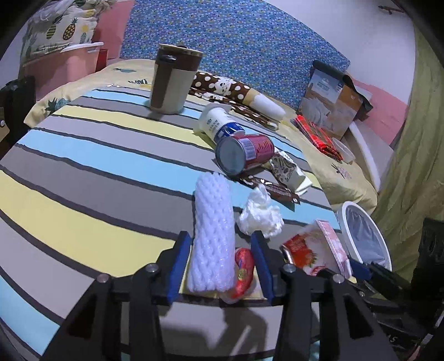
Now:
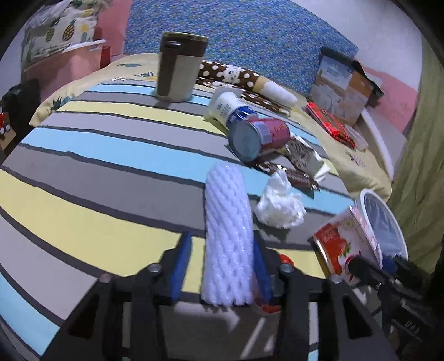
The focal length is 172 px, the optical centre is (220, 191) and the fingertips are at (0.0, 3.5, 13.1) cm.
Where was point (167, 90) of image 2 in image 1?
[161, 103]
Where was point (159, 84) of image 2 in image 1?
[153, 96]
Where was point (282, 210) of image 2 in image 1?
[261, 221]
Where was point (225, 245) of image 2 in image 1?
[210, 251]
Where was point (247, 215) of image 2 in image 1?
[231, 225]
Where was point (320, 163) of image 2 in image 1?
[302, 178]
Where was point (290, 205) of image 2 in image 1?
[268, 217]
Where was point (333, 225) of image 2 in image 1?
[302, 237]
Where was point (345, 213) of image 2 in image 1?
[313, 226]
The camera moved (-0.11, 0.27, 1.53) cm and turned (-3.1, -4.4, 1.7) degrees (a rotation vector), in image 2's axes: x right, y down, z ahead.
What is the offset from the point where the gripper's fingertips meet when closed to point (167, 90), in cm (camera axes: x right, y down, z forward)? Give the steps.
Same point in image 1: (161, 103)
Lens distortion: too large to triangulate
Estimated depth ≈ 22.8 cm
Right of the camera ≈ -8.3 cm
Down from the camera ≈ -16.0 cm
From the fingertips = (right, down, depth) - fingertips = (-8.3, -16.0, 22.8) - (0.0, 3.5, 13.1) = (-8.3, -19.5, 9.7) cm
Between the fingers? no
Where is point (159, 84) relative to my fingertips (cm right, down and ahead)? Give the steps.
Same point in image 1: (153, 96)
Lens distortion: too large to triangulate
Estimated depth ≈ 21.8 cm
Right of the camera ≈ -9.5 cm
Down from the camera ≈ -16.8 cm
From the fingertips = (right, down, depth) - fingertips = (-9.5, -16.8, 21.8) - (0.0, 3.5, 13.1) = (-9.5, -20.3, 8.7) cm
Between the fingers? no
